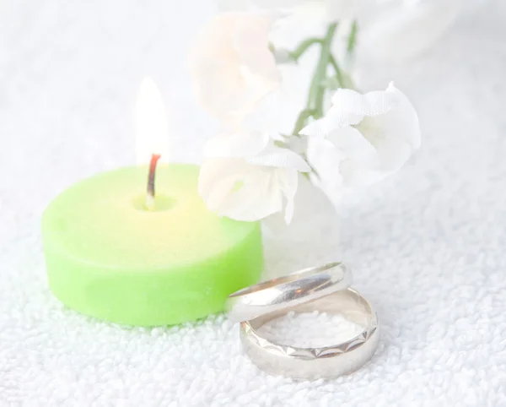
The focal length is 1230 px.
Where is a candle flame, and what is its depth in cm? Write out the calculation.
Position in the image: (150, 123)
Edge pixels: (148, 77), (148, 161)
Span in the image = 161 - 77 = 84 px
Real span: about 1.6 cm
Depth = focal length * real span / span in the image = 1230 * 1.6 / 84 = 23.4 cm
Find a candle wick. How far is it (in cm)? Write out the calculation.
Position in the image: (151, 182)
Edge pixels: (148, 209), (154, 154)
Span in the image = sqrt((154 - 148)^2 + (209 - 154)^2) = 55 px
Real span: about 1.0 cm
Depth = focal length * real span / span in the image = 1230 * 1.0 / 55 = 22.4 cm
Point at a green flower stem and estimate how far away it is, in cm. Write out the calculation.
Position in the image: (321, 73)
Edge pixels: (313, 116), (331, 24)
Span in the image = sqrt((331 - 313)^2 + (116 - 24)^2) = 94 px
Real span: about 1.7 cm
Depth = focal length * real span / span in the image = 1230 * 1.7 / 94 = 22.2 cm
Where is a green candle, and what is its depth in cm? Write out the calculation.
Position in the image: (145, 248)
Edge pixels: (42, 236), (261, 262)
Span in the image = sqrt((261 - 42)^2 + (262 - 236)^2) = 221 px
Real span: about 3.8 cm
Depth = focal length * real span / span in the image = 1230 * 3.8 / 221 = 21.1 cm
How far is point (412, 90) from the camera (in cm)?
30.0
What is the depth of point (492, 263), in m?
0.228
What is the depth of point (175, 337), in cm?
21.0
